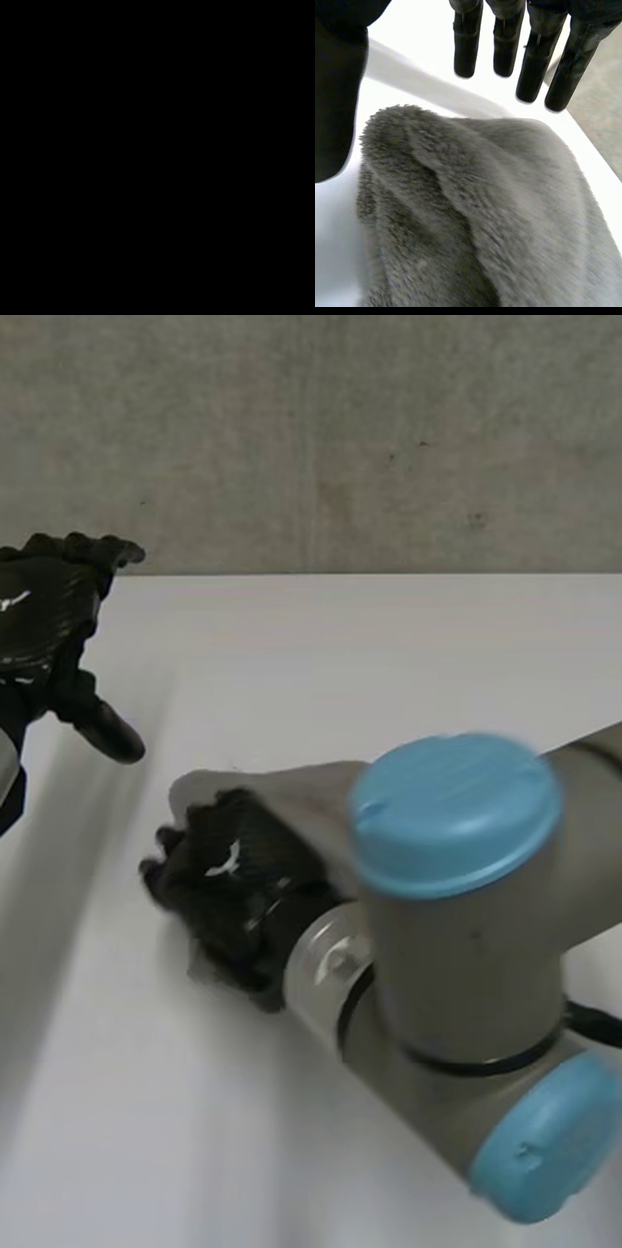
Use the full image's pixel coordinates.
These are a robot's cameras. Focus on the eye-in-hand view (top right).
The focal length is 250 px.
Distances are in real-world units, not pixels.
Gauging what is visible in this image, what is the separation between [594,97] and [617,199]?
12.91 inches

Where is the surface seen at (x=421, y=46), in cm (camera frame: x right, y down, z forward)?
(-7.6, -17.0, 39.8)

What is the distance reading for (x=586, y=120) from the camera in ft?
2.390

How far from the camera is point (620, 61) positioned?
0.682 meters

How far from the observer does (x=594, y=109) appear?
714mm

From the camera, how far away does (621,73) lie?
0.675 meters

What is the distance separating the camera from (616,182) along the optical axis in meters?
0.603

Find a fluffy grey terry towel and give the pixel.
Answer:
(501, 211)

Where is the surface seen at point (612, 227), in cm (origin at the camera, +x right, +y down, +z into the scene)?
(23.5, 12.0, 41.6)

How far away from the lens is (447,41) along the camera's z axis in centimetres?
48.5

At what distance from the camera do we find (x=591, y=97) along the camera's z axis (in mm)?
728

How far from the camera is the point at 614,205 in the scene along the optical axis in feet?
1.594
